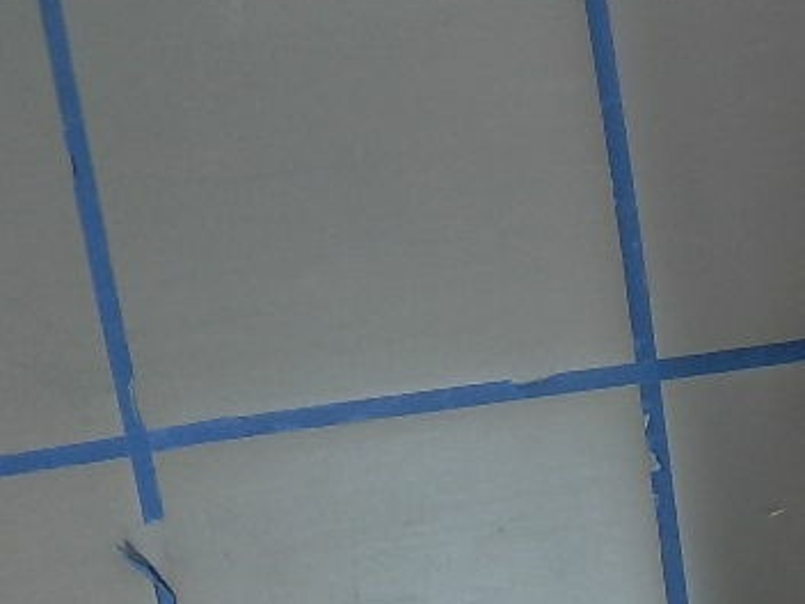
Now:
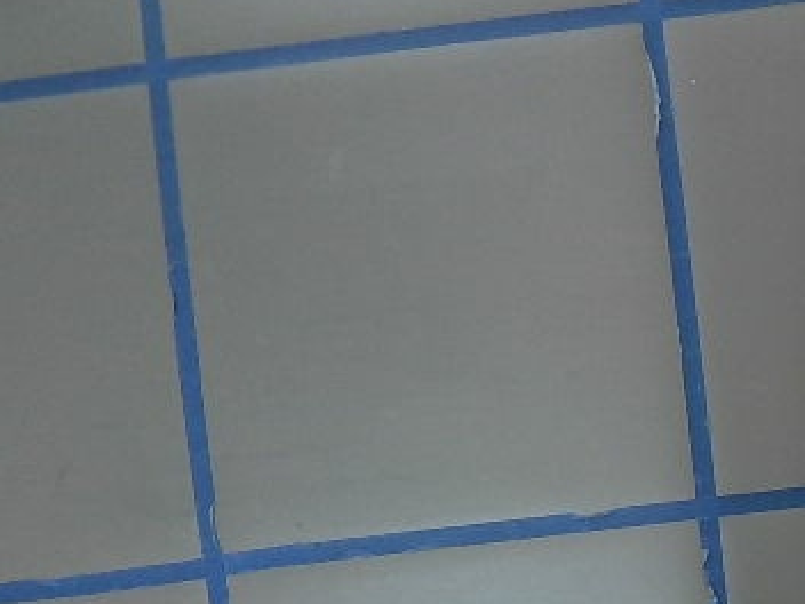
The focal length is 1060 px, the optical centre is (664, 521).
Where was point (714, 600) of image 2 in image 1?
[658, 466]
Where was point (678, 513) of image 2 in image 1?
[618, 378]
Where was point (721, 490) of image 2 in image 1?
[662, 353]
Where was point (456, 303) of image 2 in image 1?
[375, 157]
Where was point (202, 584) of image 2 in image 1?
[127, 462]
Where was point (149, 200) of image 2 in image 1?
[38, 49]
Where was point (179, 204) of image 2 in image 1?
[71, 54]
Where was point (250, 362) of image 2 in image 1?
[160, 226]
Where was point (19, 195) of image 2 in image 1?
out of view
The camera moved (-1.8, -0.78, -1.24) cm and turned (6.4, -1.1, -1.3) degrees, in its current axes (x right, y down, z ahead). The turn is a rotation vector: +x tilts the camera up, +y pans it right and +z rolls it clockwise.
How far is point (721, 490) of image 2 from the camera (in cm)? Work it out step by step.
In image 1: (662, 353)
Lens distortion: small
Without the rotation = (662, 353) rotated by (-6.4, 1.1, 1.3) degrees = (685, 473)
Parallax in x = 685 − 721 = -36 px
Pixels from centre = 685 − 664 = 21 px
Depth = (focal length × move right − pixels from centre × move ahead) / parallax = (1060 × (-1.8) − 21 × (-1.24)) / (-36) = (-1908 − (-26.04)) / (-36) = -1881.96 / (-36) = 52.3 cm
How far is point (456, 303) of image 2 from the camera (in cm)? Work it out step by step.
In image 1: (375, 157)
Lens distortion: small
Without the rotation = (375, 157) rotated by (-6.4, 1.1, 1.3) degrees = (412, 280)
Parallax in x = 412 − 456 = -44 px
Pixels from centre = 412 − 664 = -252 px
Depth = (focal length × move right − pixels from centre × move ahead) / parallax = (1060 × (-1.8) − (-252) × (-1.24)) / (-44) = (-1908 − 312.48) / (-44) = -2220.48 / (-44) = 50.5 cm
